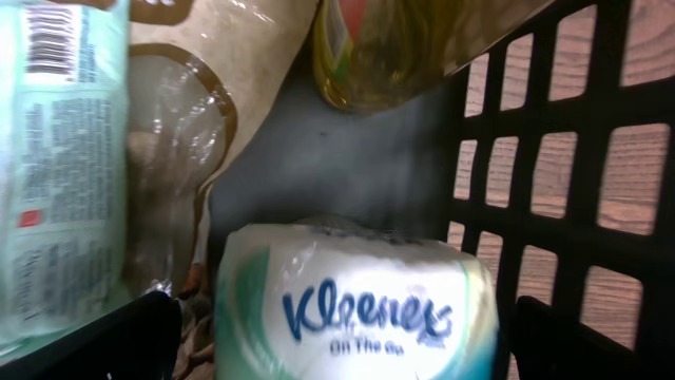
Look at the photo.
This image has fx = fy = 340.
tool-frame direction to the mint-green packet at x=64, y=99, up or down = Up.
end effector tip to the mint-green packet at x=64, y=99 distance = 12 centimetres.
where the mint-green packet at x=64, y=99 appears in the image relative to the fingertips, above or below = Above.
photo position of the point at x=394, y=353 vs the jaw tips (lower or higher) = Lower.
